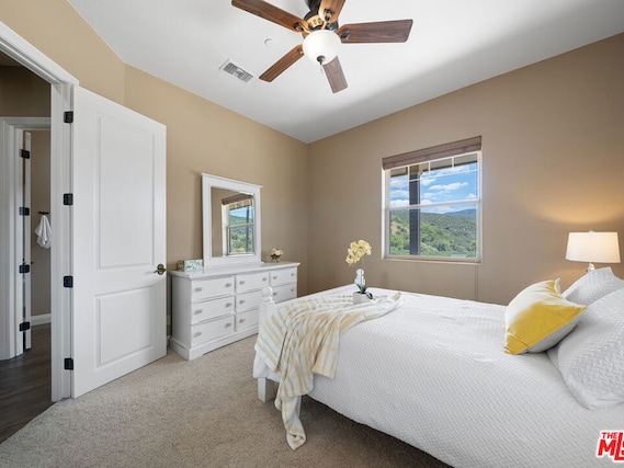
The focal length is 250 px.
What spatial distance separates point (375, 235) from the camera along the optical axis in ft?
12.4

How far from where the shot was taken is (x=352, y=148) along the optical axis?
4063 millimetres

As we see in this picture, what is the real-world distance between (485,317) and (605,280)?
0.65 m

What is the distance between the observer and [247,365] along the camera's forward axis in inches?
94.8

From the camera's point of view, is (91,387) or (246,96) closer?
(91,387)

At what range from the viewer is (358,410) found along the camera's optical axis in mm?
1385

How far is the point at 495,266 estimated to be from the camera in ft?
9.51

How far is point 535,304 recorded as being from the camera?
1356mm

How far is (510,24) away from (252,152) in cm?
302

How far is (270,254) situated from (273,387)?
2.14 meters

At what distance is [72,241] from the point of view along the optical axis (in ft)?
6.00

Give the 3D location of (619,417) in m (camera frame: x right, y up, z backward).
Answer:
(1.04, -0.62, -0.92)

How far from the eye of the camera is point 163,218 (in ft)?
8.29

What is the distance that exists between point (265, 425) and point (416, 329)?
1146 mm

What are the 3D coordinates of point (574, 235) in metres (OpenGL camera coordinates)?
(2.16, -0.01, -2.23)

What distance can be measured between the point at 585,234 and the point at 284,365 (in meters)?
2.57

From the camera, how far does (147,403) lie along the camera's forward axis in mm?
1801

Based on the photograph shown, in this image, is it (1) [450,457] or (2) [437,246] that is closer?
(1) [450,457]

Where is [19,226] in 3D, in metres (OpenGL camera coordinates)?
(-2.95, 0.08, -2.38)

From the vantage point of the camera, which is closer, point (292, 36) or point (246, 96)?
point (292, 36)

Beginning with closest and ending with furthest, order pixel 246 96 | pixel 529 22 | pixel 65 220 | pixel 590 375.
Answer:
pixel 590 375, pixel 65 220, pixel 529 22, pixel 246 96

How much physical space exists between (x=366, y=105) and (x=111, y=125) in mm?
2902

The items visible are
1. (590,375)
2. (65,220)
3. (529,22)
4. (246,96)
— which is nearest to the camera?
(590,375)
